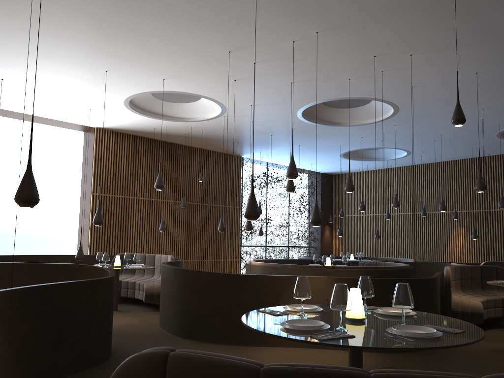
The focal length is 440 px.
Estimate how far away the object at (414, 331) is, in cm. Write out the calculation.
Edge pixels: (386, 329), (435, 332)
Actual size: about 30.6 cm
Apparent size = sqrt((435 - 386)^2 + (332 - 329)^2) = 49 px
Distance = focal length * actual size / apparent size = 440 * 30.6 / 49 = 274.8 cm
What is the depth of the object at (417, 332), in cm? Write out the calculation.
Edge pixels: (386, 329), (442, 333)
Actual size: about 35.1 cm
Apparent size = sqrt((442 - 386)^2 + (333 - 329)^2) = 56 px
Distance = focal length * actual size / apparent size = 440 * 35.1 / 56 = 275.8 cm
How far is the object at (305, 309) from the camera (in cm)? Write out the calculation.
Edge pixels: (284, 309), (323, 309)
Actual size: about 32.3 cm
Apparent size = 323 - 284 = 39 px
Distance = focal length * actual size / apparent size = 440 * 32.3 / 39 = 364.4 cm
